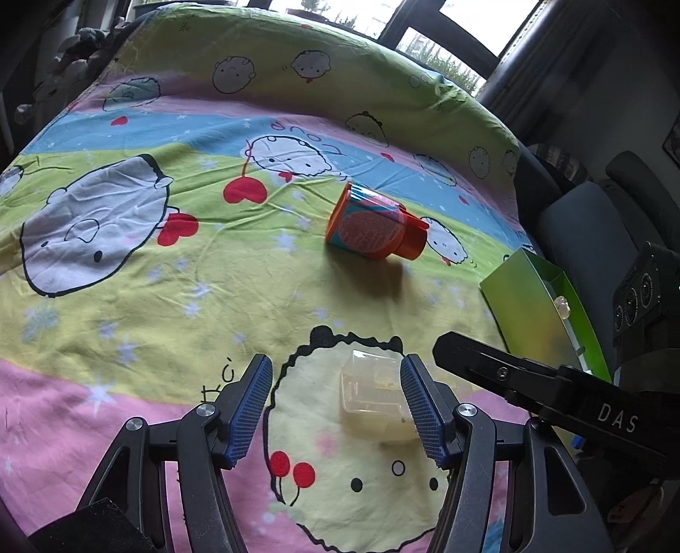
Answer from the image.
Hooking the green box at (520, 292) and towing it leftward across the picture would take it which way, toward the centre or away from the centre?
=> Toward the centre.
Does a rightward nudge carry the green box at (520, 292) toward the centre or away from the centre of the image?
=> Away from the centre.
